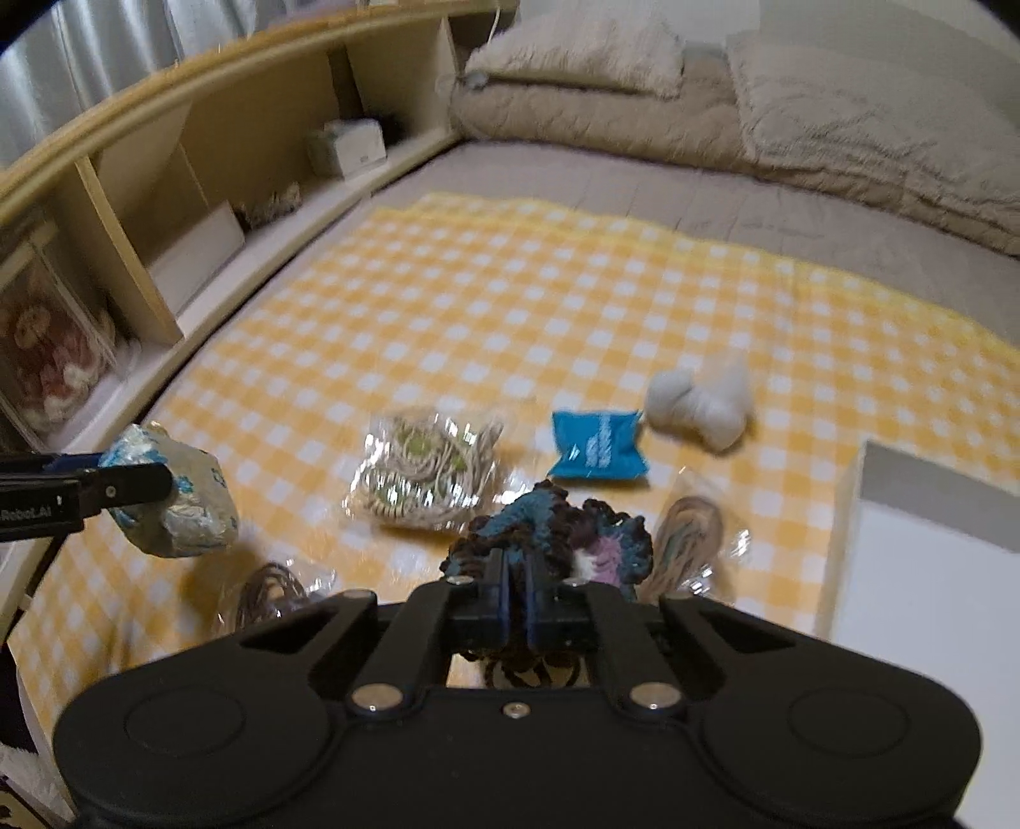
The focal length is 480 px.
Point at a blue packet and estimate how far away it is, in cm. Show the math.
Position in the image: (597, 444)
Endpoints: (555, 446), (637, 446)
Span in pixels = 637 - 555 = 82 px
True span ≈ 5.3 cm
Depth = focal length · true span / span in pixels = 480 · 5.3 / 82 = 31.0 cm
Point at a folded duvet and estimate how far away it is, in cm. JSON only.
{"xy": [765, 109], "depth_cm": 52.8}
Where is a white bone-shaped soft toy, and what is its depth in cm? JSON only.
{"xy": [699, 402], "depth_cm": 29.0}
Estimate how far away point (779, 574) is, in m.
0.236
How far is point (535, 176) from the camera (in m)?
0.615
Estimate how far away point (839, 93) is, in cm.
48.0
